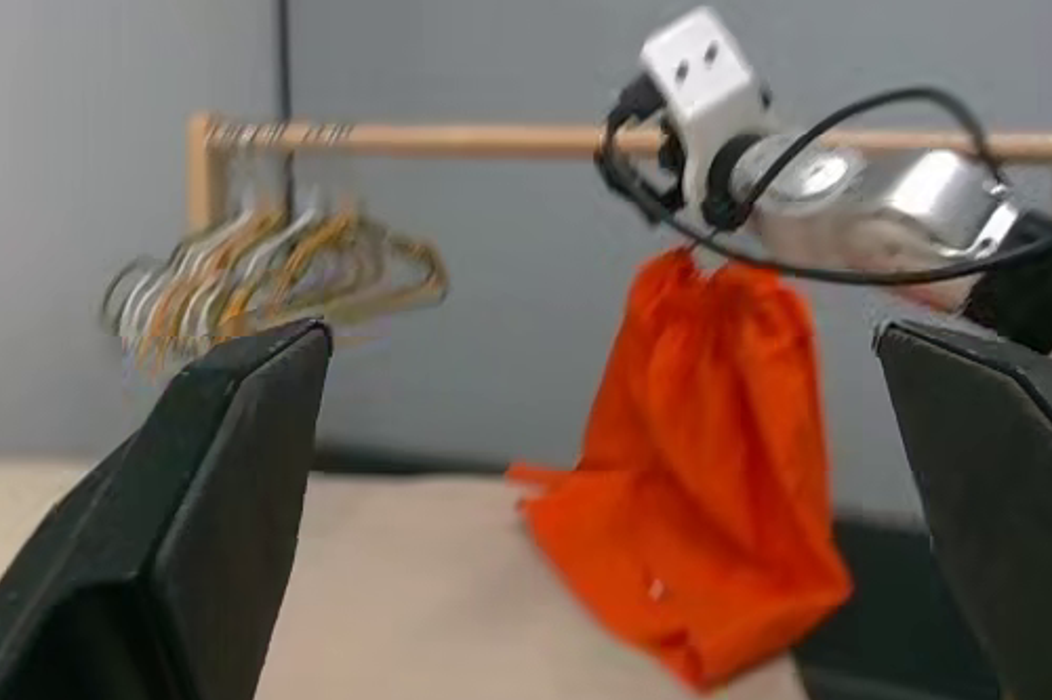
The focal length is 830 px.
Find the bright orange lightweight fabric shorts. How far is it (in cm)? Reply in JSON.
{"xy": [707, 459], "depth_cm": 57.2}
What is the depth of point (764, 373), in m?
0.550
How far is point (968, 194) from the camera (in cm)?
36.4
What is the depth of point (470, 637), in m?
0.489
